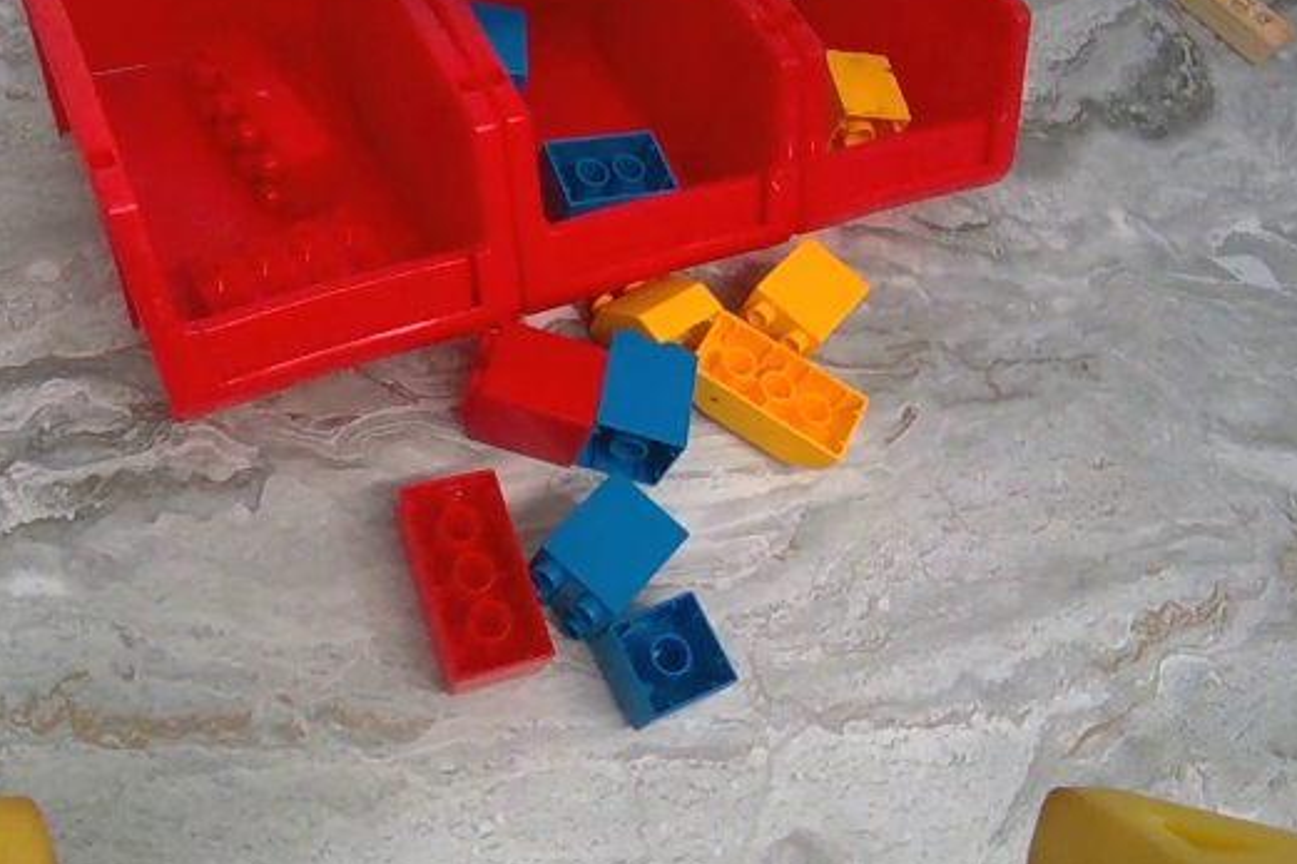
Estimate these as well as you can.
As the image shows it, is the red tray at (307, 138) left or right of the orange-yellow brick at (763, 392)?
Left
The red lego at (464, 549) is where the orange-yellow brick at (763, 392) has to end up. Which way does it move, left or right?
Left
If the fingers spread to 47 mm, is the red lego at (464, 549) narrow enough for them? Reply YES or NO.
YES
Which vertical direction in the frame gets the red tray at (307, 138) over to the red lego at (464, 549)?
Down
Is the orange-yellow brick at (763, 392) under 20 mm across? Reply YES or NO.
NO
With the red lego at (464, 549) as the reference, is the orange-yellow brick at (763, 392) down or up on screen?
Up
